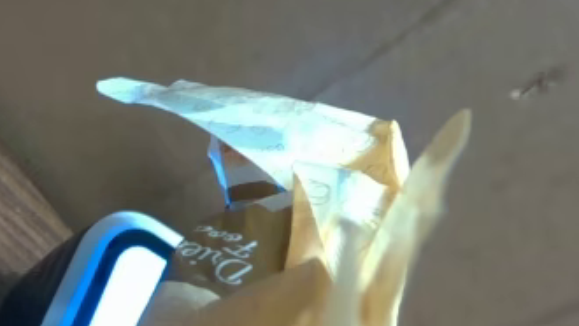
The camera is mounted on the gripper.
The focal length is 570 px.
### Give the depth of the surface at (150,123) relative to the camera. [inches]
10.7

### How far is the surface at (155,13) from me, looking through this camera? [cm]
25.3

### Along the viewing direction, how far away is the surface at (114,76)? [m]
0.269

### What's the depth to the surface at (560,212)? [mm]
237

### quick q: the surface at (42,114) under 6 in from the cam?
No.

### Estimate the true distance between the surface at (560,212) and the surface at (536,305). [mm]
46

